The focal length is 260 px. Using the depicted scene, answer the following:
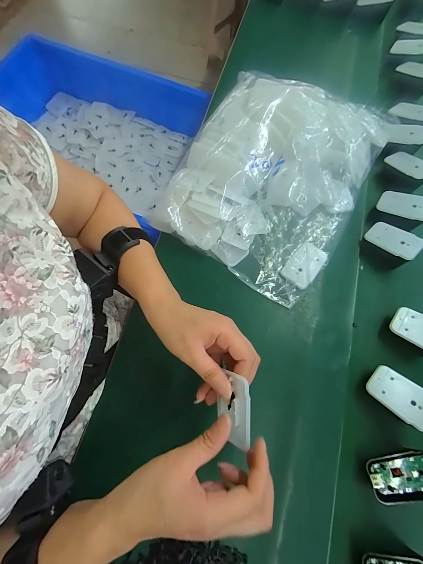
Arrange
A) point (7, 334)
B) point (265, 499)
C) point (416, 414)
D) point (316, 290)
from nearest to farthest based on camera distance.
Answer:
1. point (7, 334)
2. point (265, 499)
3. point (416, 414)
4. point (316, 290)

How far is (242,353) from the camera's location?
0.24 meters

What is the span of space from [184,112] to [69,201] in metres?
0.56

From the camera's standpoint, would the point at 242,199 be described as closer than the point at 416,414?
No

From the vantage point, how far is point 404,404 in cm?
29.5

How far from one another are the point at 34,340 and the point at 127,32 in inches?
81.69

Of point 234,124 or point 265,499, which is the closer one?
point 265,499

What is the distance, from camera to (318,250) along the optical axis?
14.91 inches

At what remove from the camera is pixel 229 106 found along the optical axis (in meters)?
0.41

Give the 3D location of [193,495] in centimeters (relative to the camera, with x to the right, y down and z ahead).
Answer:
(-1.3, 16.4, 20.0)

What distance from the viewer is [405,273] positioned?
38.2 centimetres

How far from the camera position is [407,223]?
1.247 feet

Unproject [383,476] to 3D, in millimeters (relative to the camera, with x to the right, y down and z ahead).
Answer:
(188, 212, 284)

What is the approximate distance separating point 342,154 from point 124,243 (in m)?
0.33

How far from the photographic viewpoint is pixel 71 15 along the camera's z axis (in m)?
1.55

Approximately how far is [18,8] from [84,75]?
1.41 meters

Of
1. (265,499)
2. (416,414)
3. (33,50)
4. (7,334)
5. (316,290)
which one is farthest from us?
(33,50)

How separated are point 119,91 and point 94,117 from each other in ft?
0.33

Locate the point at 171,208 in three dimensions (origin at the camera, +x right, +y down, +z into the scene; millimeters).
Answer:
(-57, -104, 369)

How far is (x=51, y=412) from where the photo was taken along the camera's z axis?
20.8cm

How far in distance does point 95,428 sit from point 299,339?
28.1 cm

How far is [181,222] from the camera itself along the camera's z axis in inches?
14.89

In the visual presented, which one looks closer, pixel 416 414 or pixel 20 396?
pixel 20 396
